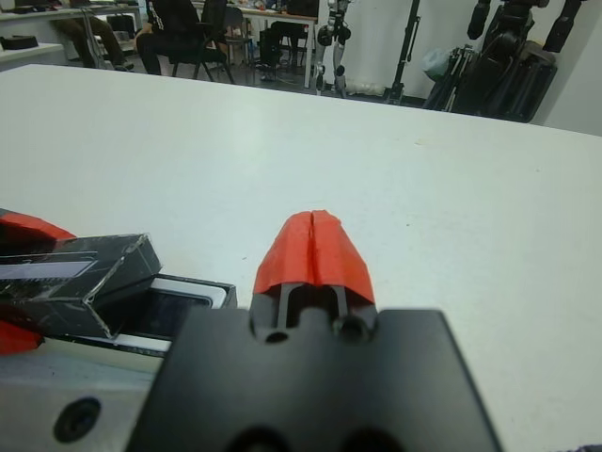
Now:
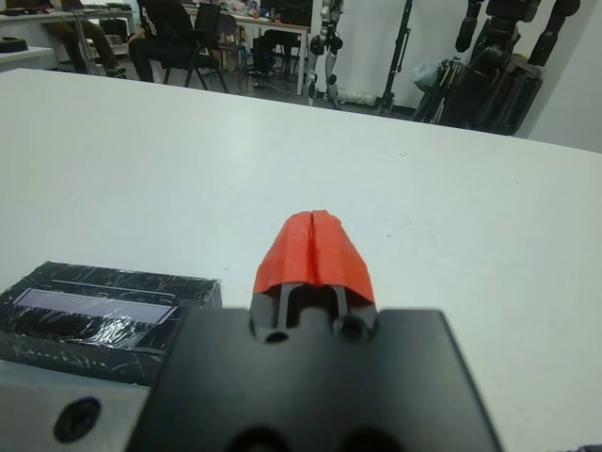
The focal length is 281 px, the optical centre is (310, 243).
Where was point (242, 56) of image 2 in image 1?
[248, 50]
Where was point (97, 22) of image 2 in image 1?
[104, 18]
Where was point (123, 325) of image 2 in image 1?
moved
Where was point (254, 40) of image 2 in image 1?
[261, 32]
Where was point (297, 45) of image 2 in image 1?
[304, 37]
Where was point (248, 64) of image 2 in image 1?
[255, 57]
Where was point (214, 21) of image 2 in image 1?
[221, 14]
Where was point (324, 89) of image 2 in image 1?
[331, 81]
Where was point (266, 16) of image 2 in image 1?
[273, 8]
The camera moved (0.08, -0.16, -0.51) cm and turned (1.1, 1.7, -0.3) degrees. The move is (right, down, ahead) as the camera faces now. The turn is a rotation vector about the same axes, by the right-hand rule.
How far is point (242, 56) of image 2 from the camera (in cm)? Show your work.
Same point in image 1: (248, 50)
Lens distortion: small
Without the rotation = (248, 50) rotated by (-1.1, -1.7, 0.3) degrees = (241, 56)
Parallax in x = 241 − 242 = -1 px, too small to triangulate
Depth ≈ 302.7 cm
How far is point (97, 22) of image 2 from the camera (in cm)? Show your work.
Same point in image 1: (104, 18)
Lens distortion: too large to triangulate
Depth ≈ 245.4 cm
